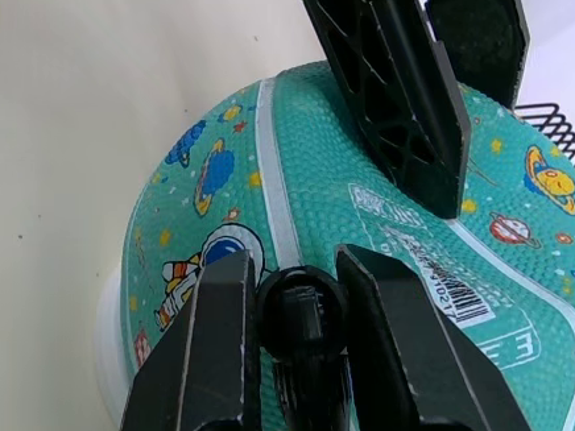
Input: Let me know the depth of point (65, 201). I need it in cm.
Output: 21.0 centimetres
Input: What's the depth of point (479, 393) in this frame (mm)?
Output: 64 millimetres
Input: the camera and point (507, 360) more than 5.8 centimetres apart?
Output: yes
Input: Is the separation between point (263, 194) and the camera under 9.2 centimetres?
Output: no
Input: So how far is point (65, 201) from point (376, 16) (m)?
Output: 0.148 metres
